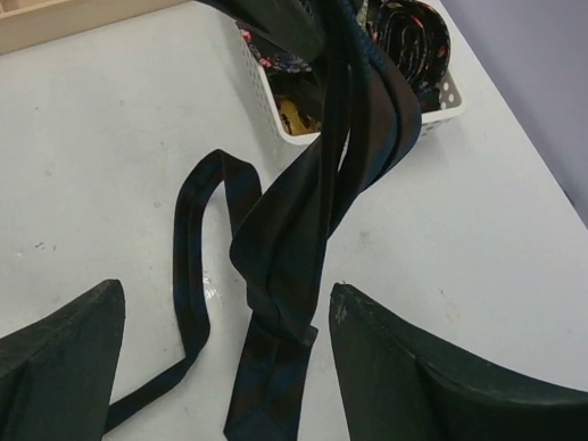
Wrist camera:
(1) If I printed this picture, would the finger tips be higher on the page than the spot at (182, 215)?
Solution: no
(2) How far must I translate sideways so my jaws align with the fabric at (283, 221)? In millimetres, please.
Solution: right by 19 millimetres
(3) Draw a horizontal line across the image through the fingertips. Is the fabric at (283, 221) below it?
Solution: no
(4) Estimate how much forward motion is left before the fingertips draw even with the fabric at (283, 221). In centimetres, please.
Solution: 2.5 centimetres
